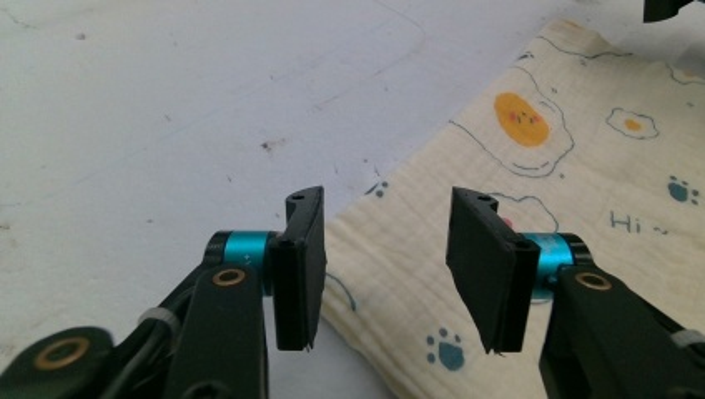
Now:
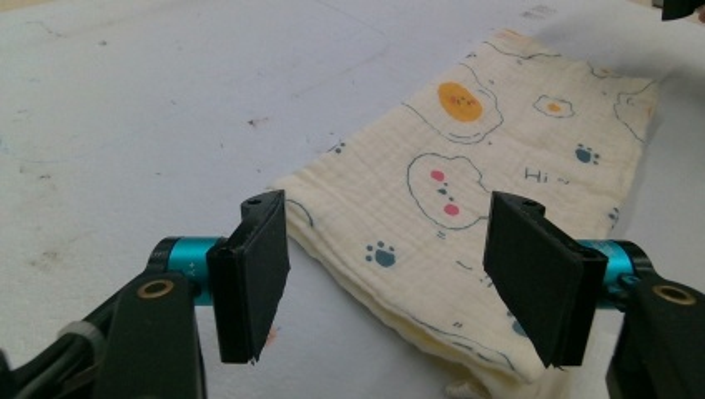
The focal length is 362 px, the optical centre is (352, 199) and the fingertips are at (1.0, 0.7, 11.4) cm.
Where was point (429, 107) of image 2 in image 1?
[486, 127]
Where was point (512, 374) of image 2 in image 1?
out of view
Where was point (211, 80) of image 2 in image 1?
[214, 86]
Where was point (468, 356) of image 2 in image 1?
out of view
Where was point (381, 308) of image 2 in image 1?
out of view
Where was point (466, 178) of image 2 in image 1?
[540, 228]
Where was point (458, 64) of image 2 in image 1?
[513, 67]
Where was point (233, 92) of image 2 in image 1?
[241, 102]
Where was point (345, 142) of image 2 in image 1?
[387, 180]
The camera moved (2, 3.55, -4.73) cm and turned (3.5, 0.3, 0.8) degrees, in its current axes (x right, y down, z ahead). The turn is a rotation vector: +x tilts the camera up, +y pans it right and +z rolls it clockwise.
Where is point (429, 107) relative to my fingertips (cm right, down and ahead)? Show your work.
In image 1: (486, 127)
Lens distortion: small
With the camera's turn undone = (486, 127) rotated by (-3.5, -0.3, -0.8) degrees = (482, 148)
Parallax in x = 482 - 429 = 53 px
Pixels from centre = 482 - 352 = 130 px
Depth = (focal length · move right - pixels from centre · move ahead) / parallax = (362 · 2 - 130 · (-4.73)) / 53 = (724 - (-614.9)) / 53 = 1338.9 / 53 = 25.3 cm
Right of the camera = (x - centre x) · depth / focal length = (429 - 352) · 25.3 / 362 = 5.4 cm
Down from the camera = (y - centre y) · depth / focal length = (107 - 199) · 25.3 / 362 = -6.4 cm
Offset = (right, down, depth) - fingertips = (5.4, -6.4, 25.3) - (1.0, 0.7, 11.4) = (4.4, -7.1, 13.9) cm
Between the fingers? no
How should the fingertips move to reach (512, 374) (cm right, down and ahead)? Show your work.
In image 1: out of view, so can't triangulate
Depth ≈ 13.9 cm
Right of the camera = (x - centre x) · depth / focal length = (512 - 352) · 13.9 / 362 = 6.1 cm
Down from the camera = (y - centre y) · depth / focal length = (374 - 199) · 13.9 / 362 = 6.7 cm
Offset = (right, down, depth) - fingertips = (6.1, 6.7, 13.9) - (1.0, 0.7, 11.4) = (5.1, 6.0, 2.5) cm
Between the fingers? no
